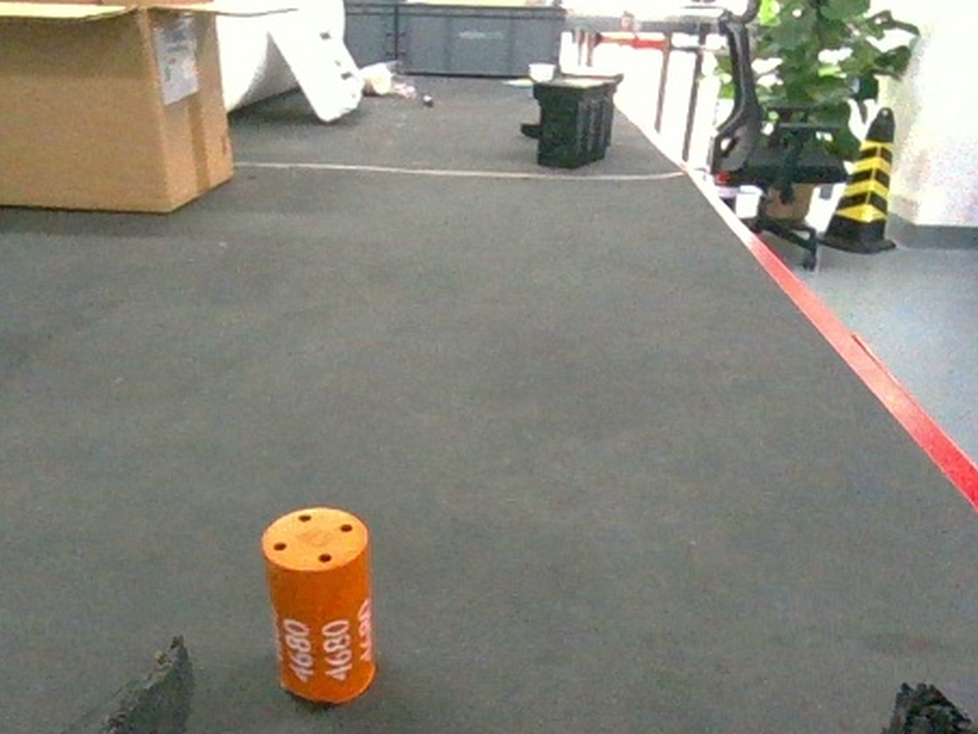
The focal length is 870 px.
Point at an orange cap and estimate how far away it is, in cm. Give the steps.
Location: (314, 547)
Endpoints: (313, 508), (323, 702)
Apparent size = sqrt((323 - 313)^2 + (702 - 508)^2) = 194 px
Real size ≈ 8.8 cm
Distance from the camera = focal length * real size / apparent size = 870 * 8.8 / 194 = 39.5 cm
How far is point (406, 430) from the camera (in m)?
0.64
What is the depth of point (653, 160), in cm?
159.9
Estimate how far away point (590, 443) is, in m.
0.63
